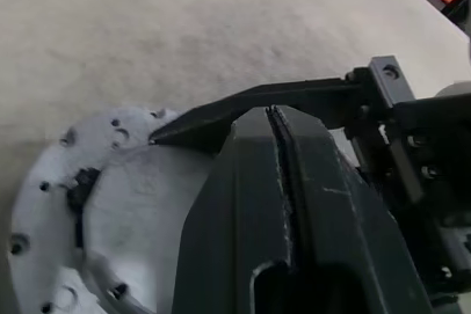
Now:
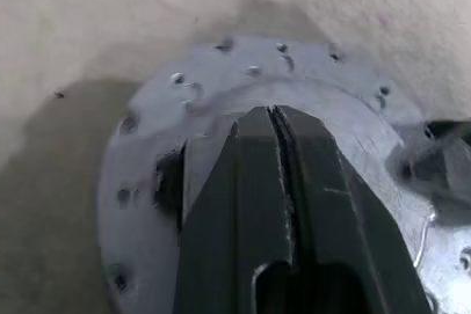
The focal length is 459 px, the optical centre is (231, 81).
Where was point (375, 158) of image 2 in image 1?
hidden
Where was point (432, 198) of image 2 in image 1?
hidden
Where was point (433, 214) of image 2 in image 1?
hidden
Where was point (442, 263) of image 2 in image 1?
hidden
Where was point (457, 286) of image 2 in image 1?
hidden
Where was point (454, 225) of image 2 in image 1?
hidden
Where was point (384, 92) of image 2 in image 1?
hidden
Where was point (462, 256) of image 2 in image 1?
hidden
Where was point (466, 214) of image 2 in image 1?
hidden
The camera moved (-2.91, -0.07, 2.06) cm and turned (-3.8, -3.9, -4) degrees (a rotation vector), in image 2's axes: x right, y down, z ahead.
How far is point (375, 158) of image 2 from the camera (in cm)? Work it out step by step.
Same point in image 1: hidden, so can't triangulate
Depth by eye ~ 11.4 cm
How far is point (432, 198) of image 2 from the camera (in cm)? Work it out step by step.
Same point in image 1: hidden, so can't triangulate
Depth by eye ~ 11.4 cm
